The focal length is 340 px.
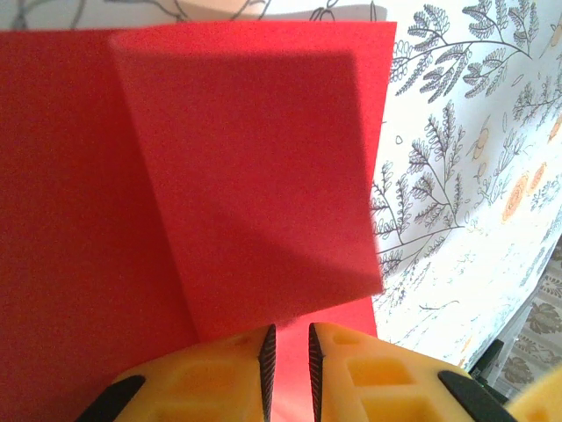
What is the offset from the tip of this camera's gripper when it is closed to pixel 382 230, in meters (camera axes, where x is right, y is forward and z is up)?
(0.032, 0.023, 0.028)

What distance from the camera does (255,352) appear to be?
0.237 ft

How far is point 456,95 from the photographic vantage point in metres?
0.114

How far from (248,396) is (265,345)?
0.071ft

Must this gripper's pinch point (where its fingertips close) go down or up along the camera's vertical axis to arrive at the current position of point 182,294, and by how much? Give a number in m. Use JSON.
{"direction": "up", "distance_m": 0.017}

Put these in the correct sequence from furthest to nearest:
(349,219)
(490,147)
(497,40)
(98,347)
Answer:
(490,147) → (497,40) → (349,219) → (98,347)

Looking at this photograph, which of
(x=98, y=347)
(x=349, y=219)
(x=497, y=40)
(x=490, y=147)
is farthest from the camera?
(x=490, y=147)

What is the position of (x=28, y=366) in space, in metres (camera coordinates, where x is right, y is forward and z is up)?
(-0.040, 0.053, -0.024)

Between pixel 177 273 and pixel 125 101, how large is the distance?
3.3 cm

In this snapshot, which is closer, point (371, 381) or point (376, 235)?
point (371, 381)

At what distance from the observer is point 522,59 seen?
0.140 meters

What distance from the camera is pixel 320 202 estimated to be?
0.085m

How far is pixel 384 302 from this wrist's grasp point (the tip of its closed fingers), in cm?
6.3

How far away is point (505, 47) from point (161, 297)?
0.473ft

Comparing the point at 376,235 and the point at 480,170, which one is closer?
the point at 376,235

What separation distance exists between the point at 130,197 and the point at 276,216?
0.106ft

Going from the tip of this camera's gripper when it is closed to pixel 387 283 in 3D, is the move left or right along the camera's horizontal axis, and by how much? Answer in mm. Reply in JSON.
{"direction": "right", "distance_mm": 40}

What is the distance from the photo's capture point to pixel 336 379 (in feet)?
0.203

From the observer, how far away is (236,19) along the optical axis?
0.055m

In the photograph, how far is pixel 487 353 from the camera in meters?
0.450

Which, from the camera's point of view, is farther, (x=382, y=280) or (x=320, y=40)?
(x=382, y=280)

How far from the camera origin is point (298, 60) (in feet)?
0.208

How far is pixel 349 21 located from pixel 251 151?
0.034m

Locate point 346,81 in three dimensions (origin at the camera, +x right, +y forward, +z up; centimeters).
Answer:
(1.4, 7.4, 2.8)

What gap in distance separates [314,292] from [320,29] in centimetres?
6.5

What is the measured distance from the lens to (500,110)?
14.7cm

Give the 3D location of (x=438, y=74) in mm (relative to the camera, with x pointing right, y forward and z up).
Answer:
(46, 102, 41)
